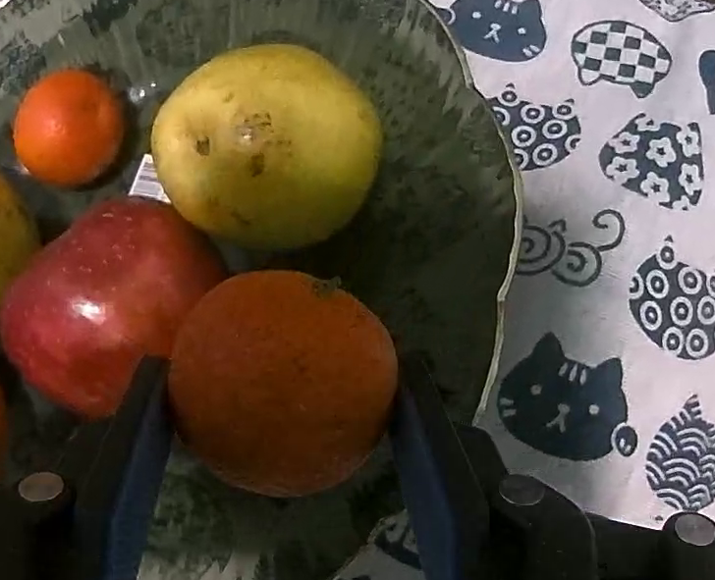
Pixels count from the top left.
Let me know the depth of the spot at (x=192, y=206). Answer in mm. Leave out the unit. 155
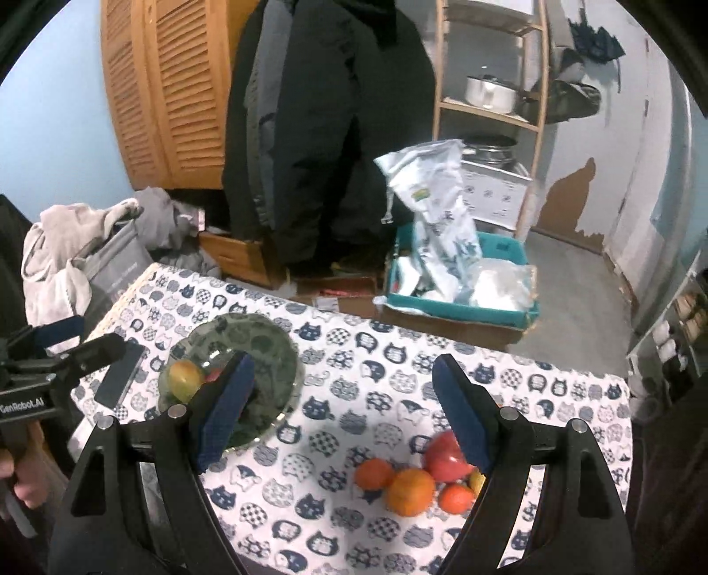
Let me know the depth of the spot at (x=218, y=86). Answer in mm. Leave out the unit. 532
